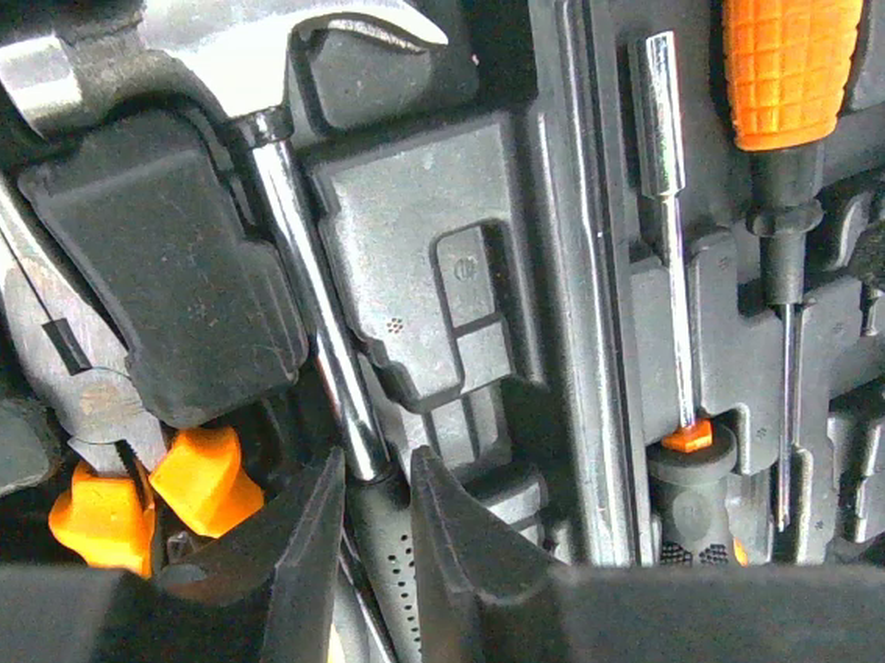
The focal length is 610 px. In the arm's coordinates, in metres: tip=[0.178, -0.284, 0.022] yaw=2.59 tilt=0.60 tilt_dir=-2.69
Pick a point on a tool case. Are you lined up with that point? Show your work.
Tool case: at (487, 225)
Spot straight below the gripper: (373, 458)
Offset right in the image ≈ 0.022 m
Offset up in the image ≈ 0.056 m
Image right, in the arm's axes = (cos(yaw), sin(yaw)) = (cos(2.59), sin(2.59)) = (-0.852, 0.524)
Image up, in the arm's axes = (-sin(yaw), cos(yaw)) = (-0.524, -0.852)
Move = offset right × image right + offset up × image up = 0.022 × (-0.852, 0.524) + 0.056 × (-0.524, -0.852) = (-0.048, -0.036) m
New position = tip + move = (0.178, -0.284) + (-0.048, -0.036) = (0.130, -0.320) m
Length of the move = √((-0.048)² + (-0.036)²) = 0.060 m
Lined up (within 0.02 m)? 0.060 ≥ 0.02, so no
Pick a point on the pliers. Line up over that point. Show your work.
Pliers: at (71, 351)
Spot straight below the gripper: (373, 458)
Offset right in the image ≈ -0.061 m
Offset up in the image ≈ 0.036 m
Image right, in the arm's axes = (cos(yaw), sin(yaw)) = (cos(2.59), sin(2.59)) = (-0.852, 0.524)
Image up, in the arm's axes = (-sin(yaw), cos(yaw)) = (-0.524, -0.852)
Move = offset right × image right + offset up × image up = -0.061 × (-0.852, 0.524) + 0.036 × (-0.524, -0.852) = (0.033, -0.063) m
New position = tip + move = (0.178, -0.284) + (0.033, -0.063) = (0.211, -0.347) m
Length of the move = √(0.033² + (-0.063)²) = 0.071 m
Lined up before the move (within 0.02 m)? 0.071 ≥ 0.02, so no
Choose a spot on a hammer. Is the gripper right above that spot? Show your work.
Hammer: at (67, 66)
Spot straight below the gripper: (373, 458)
Offset right in the image ≈ -0.053 m
Offset up in the image ≈ 0.082 m
Image right, in the arm's axes = (cos(yaw), sin(yaw)) = (cos(2.59), sin(2.59)) = (-0.852, 0.524)
Image up, in the arm's axes = (-sin(yaw), cos(yaw)) = (-0.524, -0.852)
Move = offset right × image right + offset up × image up = -0.053 × (-0.852, 0.524) + 0.082 × (-0.524, -0.852) = (0.002, -0.098) m
New position = tip + move = (0.178, -0.284) + (0.002, -0.098) = (0.180, -0.382) m
Length of the move = √(0.002² + (-0.098)²) = 0.098 m
Lined up (within 0.02 m)? 0.098 ≥ 0.02, so no
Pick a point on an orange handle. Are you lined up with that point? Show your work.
Orange handle: at (789, 47)
Spot straight below the gripper: (373, 458)
Offset right in the image ≈ 0.092 m
Offset up in the image ≈ 0.092 m
Image right, in the arm's axes = (cos(yaw), sin(yaw)) = (cos(2.59), sin(2.59)) = (-0.852, 0.524)
Image up, in the arm's axes = (-sin(yaw), cos(yaw)) = (-0.524, -0.852)
Move = offset right × image right + offset up × image up = 0.092 × (-0.852, 0.524) + 0.092 × (-0.524, -0.852) = (-0.127, -0.030) m
New position = tip + move = (0.178, -0.284) + (-0.127, -0.030) = (0.051, -0.314) m
Length of the move = √((-0.127)² + (-0.030)²) = 0.130 m
Lined up (within 0.02 m)? 0.130 ≥ 0.02, so no
